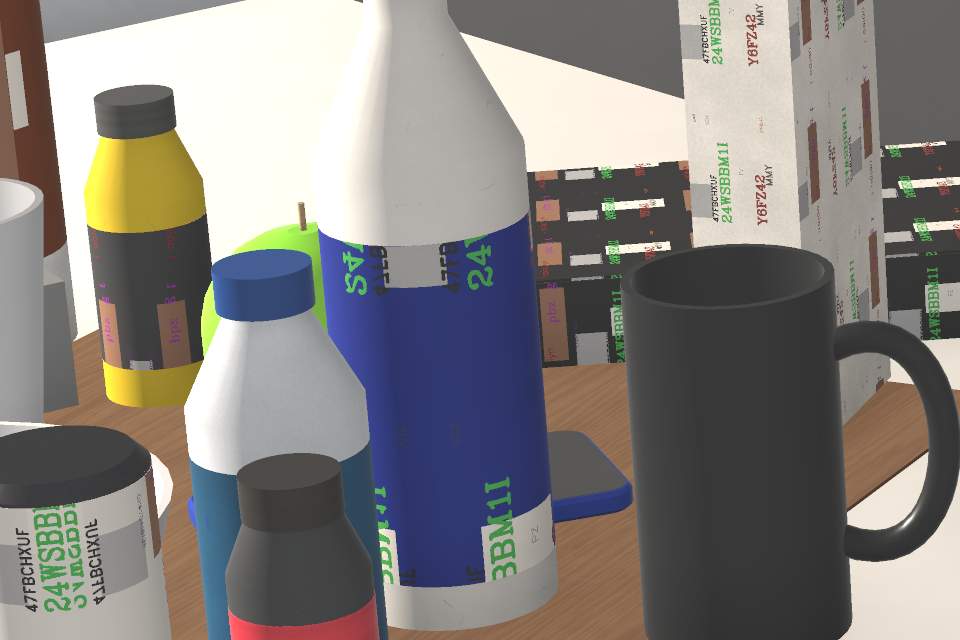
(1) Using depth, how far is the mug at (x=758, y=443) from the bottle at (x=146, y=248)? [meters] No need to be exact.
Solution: 0.4
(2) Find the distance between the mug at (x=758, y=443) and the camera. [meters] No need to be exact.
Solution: 1.2
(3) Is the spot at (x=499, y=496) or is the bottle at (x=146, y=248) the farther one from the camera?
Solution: bottle at (x=146, y=248)
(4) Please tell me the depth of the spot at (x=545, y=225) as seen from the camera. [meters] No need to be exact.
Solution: 1.5
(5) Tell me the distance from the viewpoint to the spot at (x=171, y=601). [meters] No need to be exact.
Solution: 1.3
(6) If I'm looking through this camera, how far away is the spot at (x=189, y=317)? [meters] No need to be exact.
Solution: 1.5
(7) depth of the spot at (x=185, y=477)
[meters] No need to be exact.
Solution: 1.4
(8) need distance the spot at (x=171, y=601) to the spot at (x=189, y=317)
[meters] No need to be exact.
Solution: 0.2
